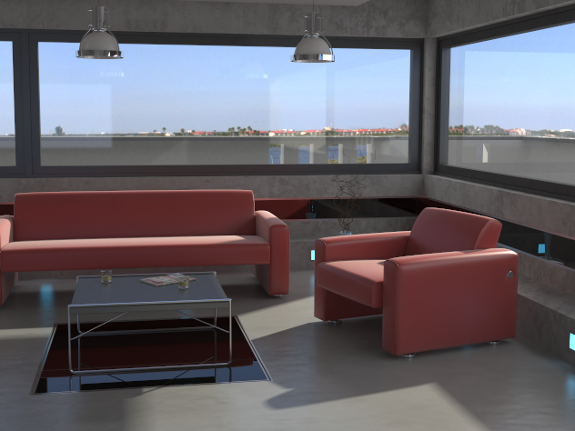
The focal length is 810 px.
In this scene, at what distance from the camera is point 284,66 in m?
8.65

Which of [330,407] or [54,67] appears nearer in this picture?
[330,407]

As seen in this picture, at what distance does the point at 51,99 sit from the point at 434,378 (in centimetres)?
512

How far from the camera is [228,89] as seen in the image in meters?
8.57

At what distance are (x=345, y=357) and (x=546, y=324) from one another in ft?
4.72

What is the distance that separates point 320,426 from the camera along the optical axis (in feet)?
13.8

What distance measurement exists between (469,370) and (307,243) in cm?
350

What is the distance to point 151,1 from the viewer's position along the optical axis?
26.8 ft

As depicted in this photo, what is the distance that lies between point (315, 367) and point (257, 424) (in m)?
1.01

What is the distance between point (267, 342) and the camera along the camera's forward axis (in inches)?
227

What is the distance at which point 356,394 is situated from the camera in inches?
186

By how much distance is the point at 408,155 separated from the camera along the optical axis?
9045 mm

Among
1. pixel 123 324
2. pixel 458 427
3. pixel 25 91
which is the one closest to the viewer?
pixel 458 427

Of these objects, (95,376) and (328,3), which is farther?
(328,3)

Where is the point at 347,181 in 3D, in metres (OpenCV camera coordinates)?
(0.65, -0.37, 8.79)

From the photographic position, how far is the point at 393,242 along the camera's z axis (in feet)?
21.0

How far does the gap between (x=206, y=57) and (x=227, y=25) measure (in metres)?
0.41

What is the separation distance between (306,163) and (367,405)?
15.1 ft

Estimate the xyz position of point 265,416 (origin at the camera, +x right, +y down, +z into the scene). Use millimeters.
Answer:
(-120, 1081, 4354)

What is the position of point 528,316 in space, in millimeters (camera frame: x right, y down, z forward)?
(1746, 736, 5874)

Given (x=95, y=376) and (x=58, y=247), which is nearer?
(x=95, y=376)

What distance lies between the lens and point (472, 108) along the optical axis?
26.5 ft

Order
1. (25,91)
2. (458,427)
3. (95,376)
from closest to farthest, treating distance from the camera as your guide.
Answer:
(458,427) → (95,376) → (25,91)
